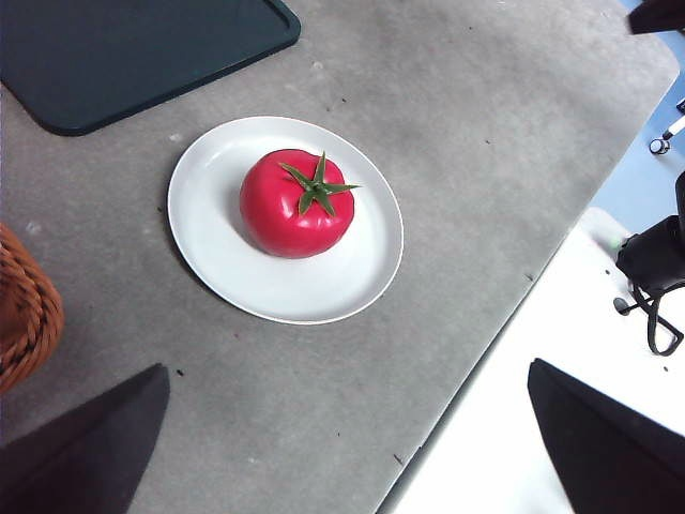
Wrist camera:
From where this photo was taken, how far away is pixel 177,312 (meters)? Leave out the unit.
0.332
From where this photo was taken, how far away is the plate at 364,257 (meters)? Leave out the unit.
0.403
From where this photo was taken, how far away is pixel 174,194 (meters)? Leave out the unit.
0.355
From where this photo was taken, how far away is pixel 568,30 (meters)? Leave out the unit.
0.719
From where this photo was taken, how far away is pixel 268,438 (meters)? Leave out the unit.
0.316
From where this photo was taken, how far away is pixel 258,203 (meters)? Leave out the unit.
0.330
